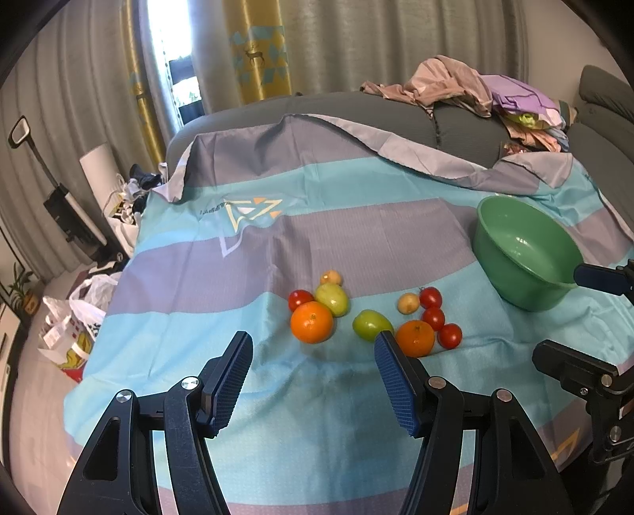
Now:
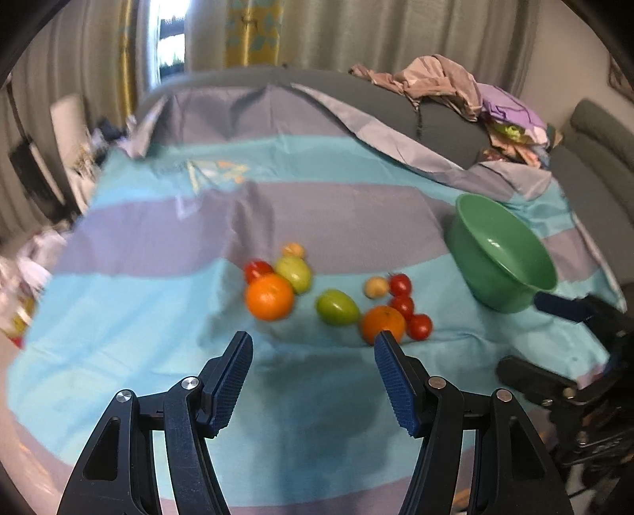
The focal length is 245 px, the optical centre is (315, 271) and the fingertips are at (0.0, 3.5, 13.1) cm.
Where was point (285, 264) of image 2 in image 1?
[323, 291]
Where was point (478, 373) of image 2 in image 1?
[507, 375]
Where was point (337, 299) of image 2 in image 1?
[370, 317]
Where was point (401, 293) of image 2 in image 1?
[431, 306]
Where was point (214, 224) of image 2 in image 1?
[256, 261]
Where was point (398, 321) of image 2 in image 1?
[427, 333]
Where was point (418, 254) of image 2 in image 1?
[446, 266]
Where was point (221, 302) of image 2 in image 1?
[269, 330]
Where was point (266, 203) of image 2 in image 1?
[302, 235]
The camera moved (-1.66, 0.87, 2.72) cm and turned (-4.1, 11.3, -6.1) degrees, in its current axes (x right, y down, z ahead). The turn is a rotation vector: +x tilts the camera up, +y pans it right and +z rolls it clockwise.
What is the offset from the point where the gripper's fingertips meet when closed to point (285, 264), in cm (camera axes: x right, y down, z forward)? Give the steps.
In image 1: (323, 291)
Lens distortion: small
Corrected for the turn = (323, 291) rotated by (4.1, -11.3, 6.1) degrees = (273, 272)
Disparity in x = 273 − 285 = -12 px
Pixels from centre = 273 − 315 = -42 px
Depth = (focal length × move right − pixels from centre × move ahead) ÷ disparity = (245 × (-1.66) − (-42) × 2.72) ÷ (-12) = (-406.7 − (-114.24)) ÷ (-12) = -292.46 ÷ (-12) = 24.4 cm
Right of the camera = (x − centre x) × depth ÷ focal length = (285 − 315) × 24.4 ÷ 245 = -3.0 cm
Down from the camera = (y − centre y) × depth ÷ focal length = (264 − 271) × 24.4 ÷ 245 = -0.7 cm
From the fingertips = (right, down, depth) − fingertips = (-3.0, -0.7, 24.4) − (0.0, 3.5, 13.1) = (-3.0, -4.2, 11.3) cm
Would the fingertips close on that exact spot? no
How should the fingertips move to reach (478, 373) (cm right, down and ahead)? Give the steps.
In image 1: (507, 375)
Lens distortion: too large to triangulate
Depth ≈ 19.2 cm
Right of the camera ≈ 16.4 cm
Down from the camera ≈ 10.3 cm
From the fingertips = (right, down, depth) − fingertips = (16.4, 10.3, 19.2) − (0.0, 3.5, 13.1) = (16.4, 6.8, 6.1) cm
Would the fingertips close on that exact spot? no
